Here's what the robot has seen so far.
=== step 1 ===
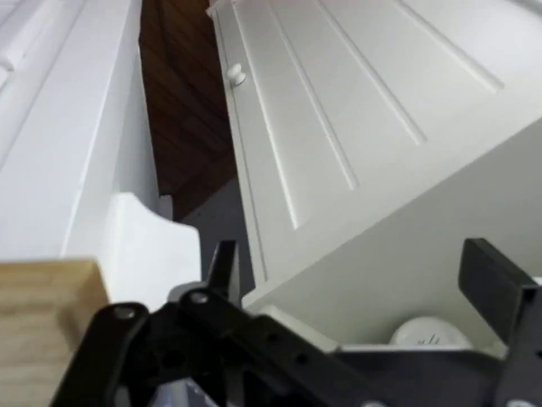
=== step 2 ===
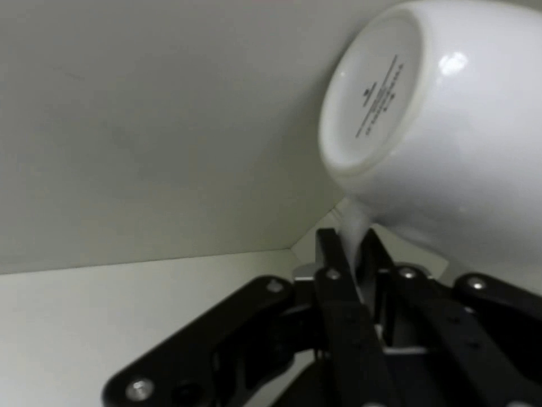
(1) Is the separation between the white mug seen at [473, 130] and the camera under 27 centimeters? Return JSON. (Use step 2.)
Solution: {"value": true}
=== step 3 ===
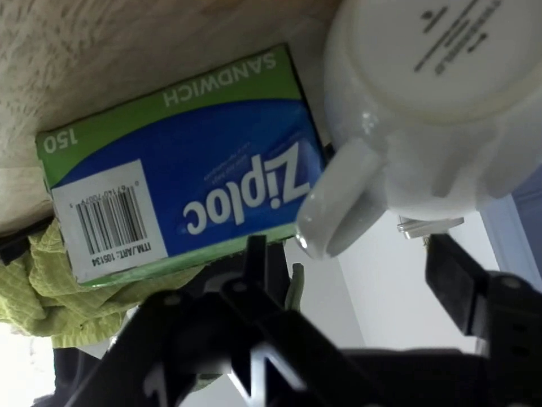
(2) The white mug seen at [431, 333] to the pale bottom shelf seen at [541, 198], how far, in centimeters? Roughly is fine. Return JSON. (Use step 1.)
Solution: {"value_cm": 16}
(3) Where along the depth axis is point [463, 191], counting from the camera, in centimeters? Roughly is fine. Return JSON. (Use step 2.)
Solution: {"value_cm": 12}
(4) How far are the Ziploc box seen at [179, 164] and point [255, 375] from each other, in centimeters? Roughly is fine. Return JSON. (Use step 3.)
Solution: {"value_cm": 10}
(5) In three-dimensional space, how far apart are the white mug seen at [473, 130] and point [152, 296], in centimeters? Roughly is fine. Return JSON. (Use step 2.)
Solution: {"value_cm": 14}
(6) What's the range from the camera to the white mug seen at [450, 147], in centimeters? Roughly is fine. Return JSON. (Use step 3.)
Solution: {"value_cm": 13}
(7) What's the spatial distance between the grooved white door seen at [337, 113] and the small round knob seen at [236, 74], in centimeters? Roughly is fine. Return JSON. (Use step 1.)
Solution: {"value_cm": 26}
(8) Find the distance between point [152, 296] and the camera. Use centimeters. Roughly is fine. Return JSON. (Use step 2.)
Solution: {"value_cm": 18}
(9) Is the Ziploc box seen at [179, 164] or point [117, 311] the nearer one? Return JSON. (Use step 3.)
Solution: {"value": "Ziploc box seen at [179, 164]"}
